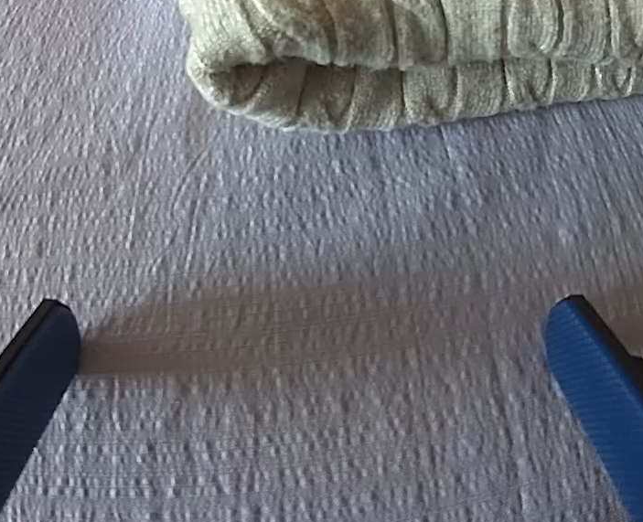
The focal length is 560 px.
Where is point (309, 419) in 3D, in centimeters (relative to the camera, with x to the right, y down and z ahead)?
(-0.2, 3.2, 11.2)

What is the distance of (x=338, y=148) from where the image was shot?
141mm

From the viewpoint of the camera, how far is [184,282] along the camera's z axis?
124 mm

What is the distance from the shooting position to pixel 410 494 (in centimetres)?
10.5

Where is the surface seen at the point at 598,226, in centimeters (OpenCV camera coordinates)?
(7.0, -0.6, 13.1)

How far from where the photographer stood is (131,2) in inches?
6.57

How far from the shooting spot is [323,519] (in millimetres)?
103

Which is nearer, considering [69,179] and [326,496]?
[326,496]

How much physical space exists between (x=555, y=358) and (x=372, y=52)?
76mm

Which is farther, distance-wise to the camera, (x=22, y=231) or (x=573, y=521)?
(x=22, y=231)

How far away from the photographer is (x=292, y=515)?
10.3 centimetres

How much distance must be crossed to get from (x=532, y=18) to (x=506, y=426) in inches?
3.49

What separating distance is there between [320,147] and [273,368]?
0.058m

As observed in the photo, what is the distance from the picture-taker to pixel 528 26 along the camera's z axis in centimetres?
11.2

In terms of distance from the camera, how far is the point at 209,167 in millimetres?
138

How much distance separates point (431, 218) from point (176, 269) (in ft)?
0.199

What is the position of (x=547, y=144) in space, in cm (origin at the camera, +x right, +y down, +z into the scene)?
(6.2, -3.0, 14.2)

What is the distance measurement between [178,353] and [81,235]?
0.129 feet

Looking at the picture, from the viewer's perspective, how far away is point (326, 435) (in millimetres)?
111

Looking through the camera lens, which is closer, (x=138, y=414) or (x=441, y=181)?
(x=138, y=414)

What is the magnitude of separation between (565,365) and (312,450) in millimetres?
53
